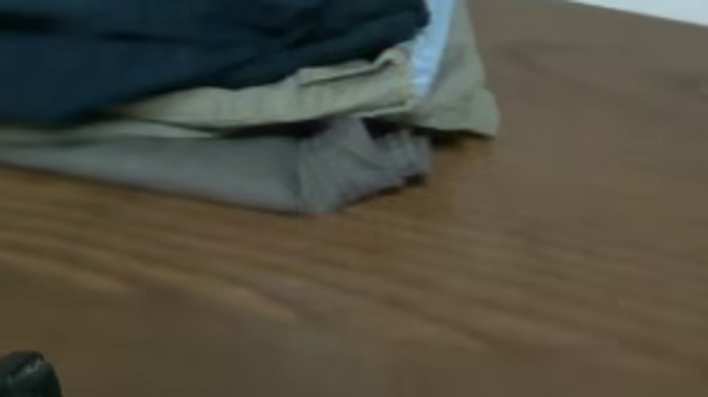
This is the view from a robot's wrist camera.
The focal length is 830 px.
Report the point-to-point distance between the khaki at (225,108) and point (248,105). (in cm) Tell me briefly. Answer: About 1.0 centimetres.
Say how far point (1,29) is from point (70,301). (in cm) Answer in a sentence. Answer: They're about 11.7 centimetres apart.
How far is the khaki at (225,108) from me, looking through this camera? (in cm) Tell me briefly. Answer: Depth: 36.8 centimetres.
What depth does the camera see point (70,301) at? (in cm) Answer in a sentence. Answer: I'd estimate 32.4 centimetres.
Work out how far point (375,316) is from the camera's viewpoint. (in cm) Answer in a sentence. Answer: The camera is 33.3 centimetres from point (375,316).
